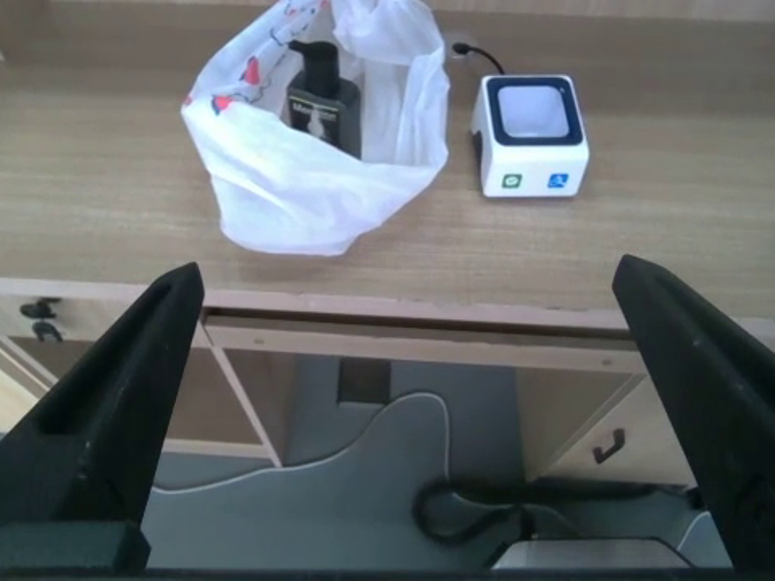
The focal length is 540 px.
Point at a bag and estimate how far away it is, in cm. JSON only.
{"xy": [304, 196], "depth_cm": 45.3}
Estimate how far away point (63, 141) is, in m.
0.59
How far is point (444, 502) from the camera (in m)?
1.06
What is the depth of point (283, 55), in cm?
55.0
